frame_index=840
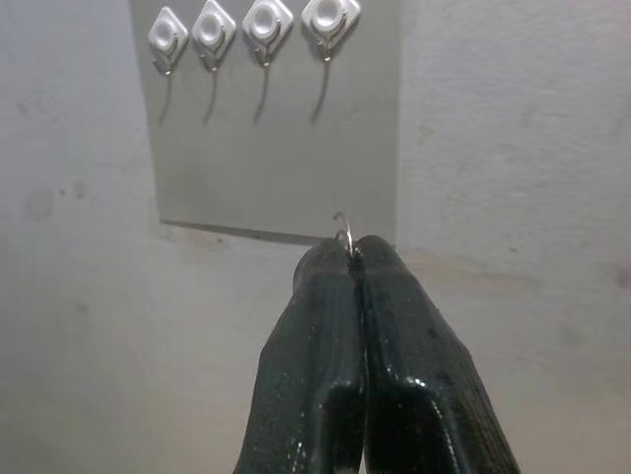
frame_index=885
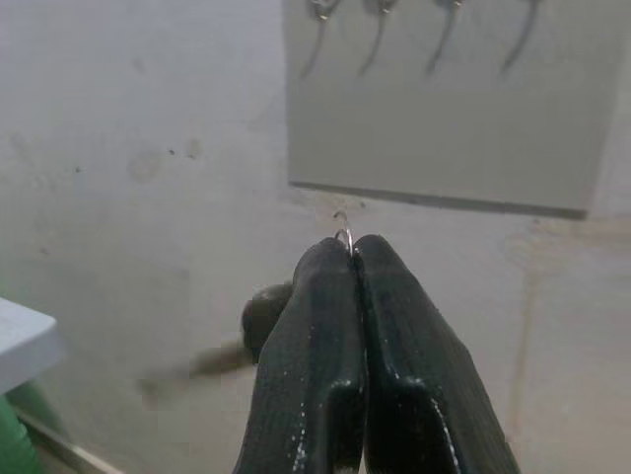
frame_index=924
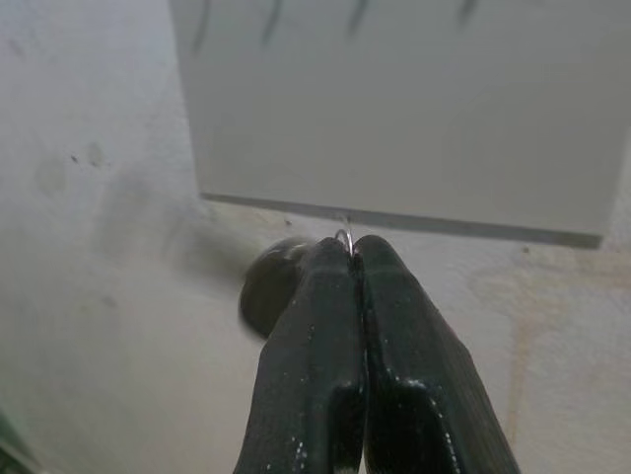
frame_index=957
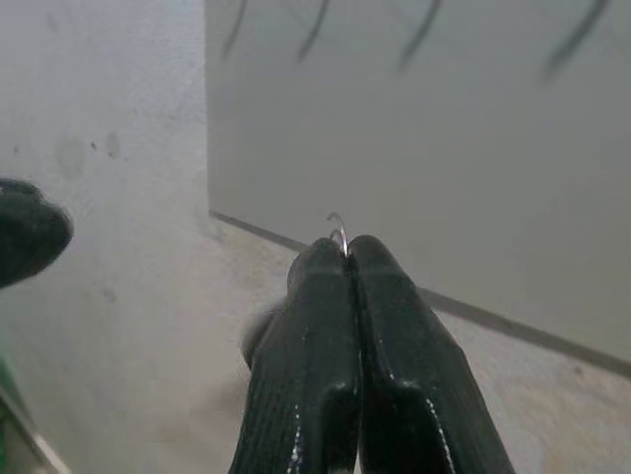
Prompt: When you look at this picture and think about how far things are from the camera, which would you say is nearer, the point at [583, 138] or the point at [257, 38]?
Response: The point at [583, 138].

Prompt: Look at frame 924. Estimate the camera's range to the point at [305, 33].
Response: 25.0 cm.

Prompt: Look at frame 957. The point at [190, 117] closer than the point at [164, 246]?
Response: Yep.

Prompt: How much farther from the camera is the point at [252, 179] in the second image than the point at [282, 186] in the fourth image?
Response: 22.1 cm.

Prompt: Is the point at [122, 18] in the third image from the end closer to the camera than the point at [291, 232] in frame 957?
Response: Nope.

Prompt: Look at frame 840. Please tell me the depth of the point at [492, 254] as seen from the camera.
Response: 32.7 cm.

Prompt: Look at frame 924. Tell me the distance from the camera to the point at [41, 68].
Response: 39.6 cm.

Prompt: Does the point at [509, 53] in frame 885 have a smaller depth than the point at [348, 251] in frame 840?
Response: Nope.

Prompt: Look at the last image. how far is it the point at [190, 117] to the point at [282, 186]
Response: 9.9 cm.

